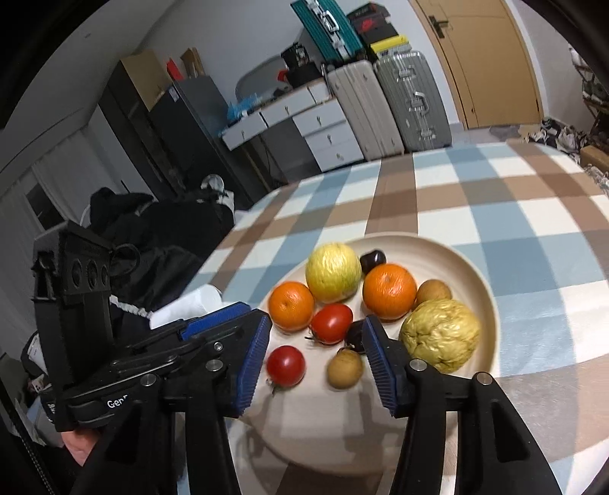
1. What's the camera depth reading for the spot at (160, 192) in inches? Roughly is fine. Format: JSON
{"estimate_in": 102}
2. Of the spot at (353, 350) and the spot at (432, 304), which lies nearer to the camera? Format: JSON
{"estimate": "spot at (432, 304)"}
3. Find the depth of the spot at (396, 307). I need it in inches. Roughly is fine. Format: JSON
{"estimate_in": 7}
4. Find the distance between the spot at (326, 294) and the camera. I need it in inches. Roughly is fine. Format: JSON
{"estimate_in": 8}
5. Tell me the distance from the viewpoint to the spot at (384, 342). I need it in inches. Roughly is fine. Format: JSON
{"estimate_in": 4}
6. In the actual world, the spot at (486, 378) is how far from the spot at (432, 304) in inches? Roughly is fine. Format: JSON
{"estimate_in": 3}
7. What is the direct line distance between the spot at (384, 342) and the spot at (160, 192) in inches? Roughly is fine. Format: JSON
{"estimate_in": 135}
